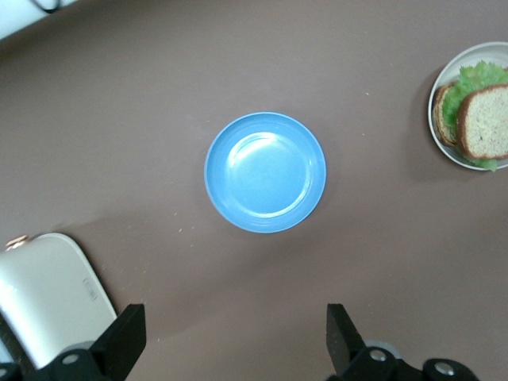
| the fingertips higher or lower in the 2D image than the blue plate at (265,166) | Lower |
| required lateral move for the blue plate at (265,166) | Right |
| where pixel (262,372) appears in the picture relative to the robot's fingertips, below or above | Below |
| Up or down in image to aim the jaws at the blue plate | Up |
